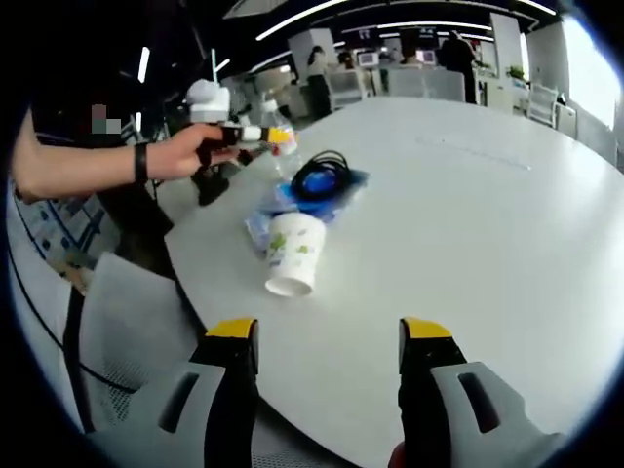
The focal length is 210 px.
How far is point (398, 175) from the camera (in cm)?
35.6
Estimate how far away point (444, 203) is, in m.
0.28
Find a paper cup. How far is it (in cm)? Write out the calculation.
Position in the image: (295, 233)
Edge pixels: (291, 297), (299, 212)
Size in the image = √((299 - 291)² + (297 - 212)²) = 85 px
True size ≈ 10.1 cm
Distance = focal length · true size / size in the image = 210 · 10.1 / 85 = 25.0 cm
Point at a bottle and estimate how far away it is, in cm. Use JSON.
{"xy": [287, 158], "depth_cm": 40.3}
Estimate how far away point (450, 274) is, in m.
0.20
